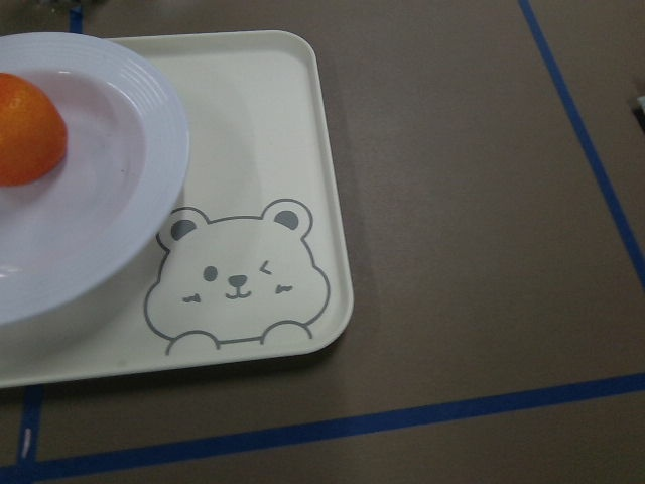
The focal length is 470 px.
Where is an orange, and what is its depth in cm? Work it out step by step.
Location: (32, 125)
Edge pixels: (33, 85), (33, 179)
Apparent size = 179 - 85 = 94 px
Real size ≈ 5.9 cm
Distance = focal length · real size / apparent size = 470 · 5.9 / 94 = 29.5 cm
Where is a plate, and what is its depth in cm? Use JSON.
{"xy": [75, 224], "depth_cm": 29.1}
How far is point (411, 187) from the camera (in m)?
0.33
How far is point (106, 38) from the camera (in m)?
0.35
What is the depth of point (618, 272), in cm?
31.6
